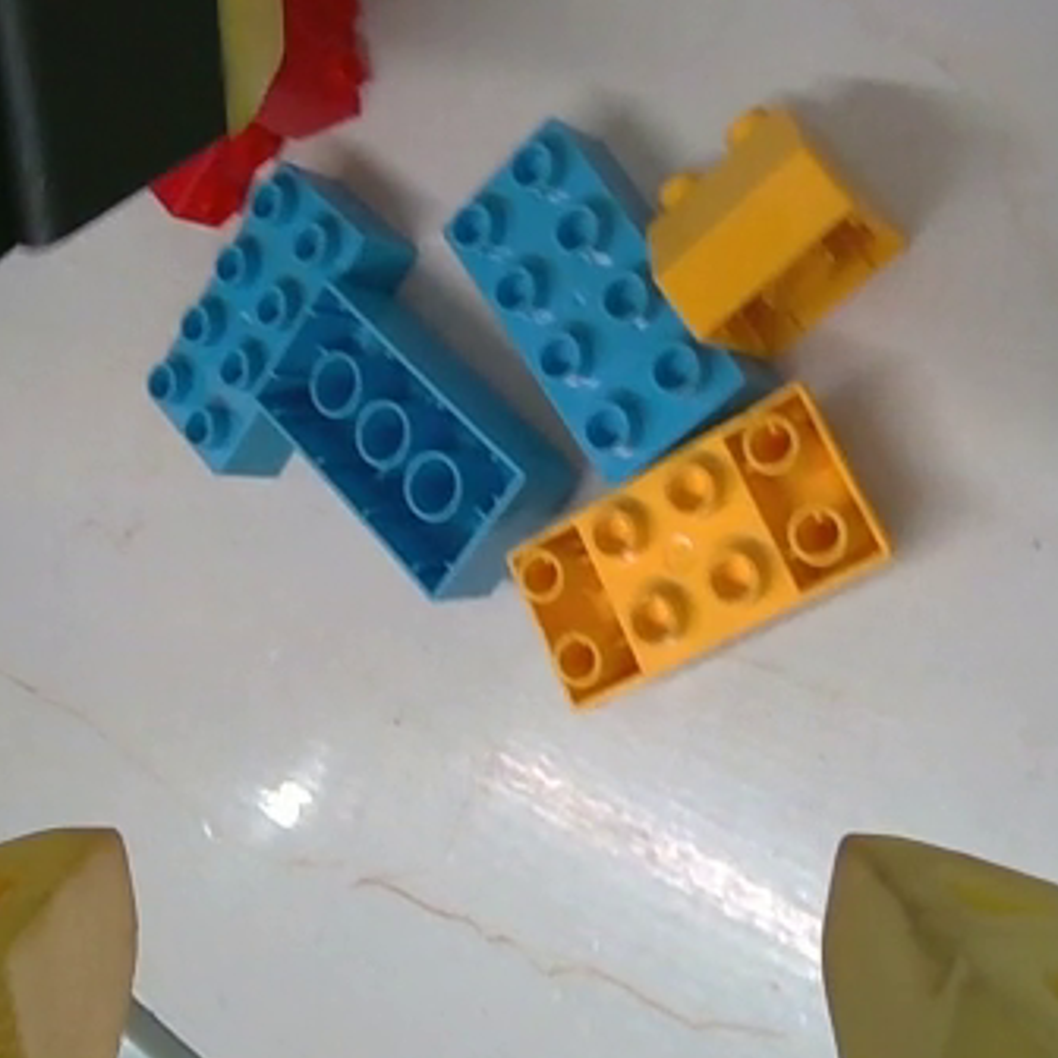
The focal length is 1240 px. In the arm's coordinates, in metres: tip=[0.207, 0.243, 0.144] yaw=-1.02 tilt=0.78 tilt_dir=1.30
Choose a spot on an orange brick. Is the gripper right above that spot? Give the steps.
Orange brick: at (703, 540)
Where the gripper would land: (926, 710)
Error right in the picture: about -0.030 m
Error up in the picture: about 0.028 m
Picture right, in the arm's axes = (cos(yaw), sin(yaw)) = (cos(-1.02), sin(-1.02)) = (0.523, -0.852)
Picture up, in the arm's axes = (-sin(yaw), cos(yaw)) = (0.852, 0.523)
Move = error right * picture right + error up * picture up = -0.030 * (0.523, -0.852) + 0.028 * (0.852, 0.523) = (0.008, 0.040) m
Target = tip + move = (0.207, 0.243) + (0.008, 0.040) = (0.215, 0.283) m
Distance to move = sqrt(0.008^2 + 0.040^2) = 0.041 m
Lined up (within 0.02 m)? 0.041 >= 0.02, so no
